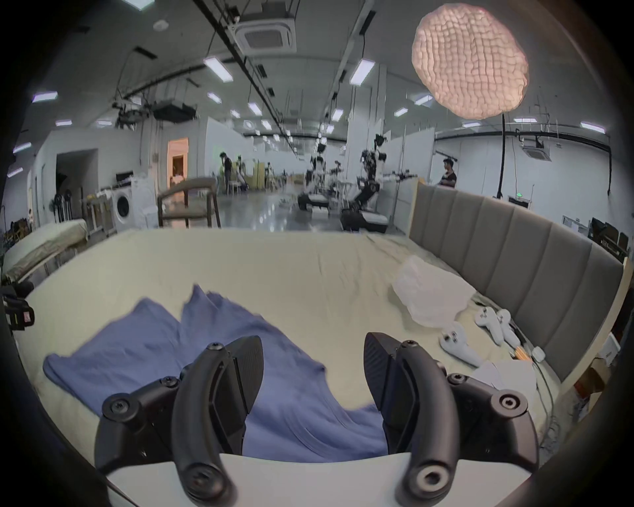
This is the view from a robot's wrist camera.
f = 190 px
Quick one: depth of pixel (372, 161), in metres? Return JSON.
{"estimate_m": 2.350}

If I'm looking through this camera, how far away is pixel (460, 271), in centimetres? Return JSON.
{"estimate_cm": 65.6}

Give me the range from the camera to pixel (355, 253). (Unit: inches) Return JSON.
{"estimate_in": 31.5}

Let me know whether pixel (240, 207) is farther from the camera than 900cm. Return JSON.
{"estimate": false}

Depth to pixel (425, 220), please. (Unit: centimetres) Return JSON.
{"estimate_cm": 91.5}

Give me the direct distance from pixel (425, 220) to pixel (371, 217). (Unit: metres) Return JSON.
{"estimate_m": 1.728}

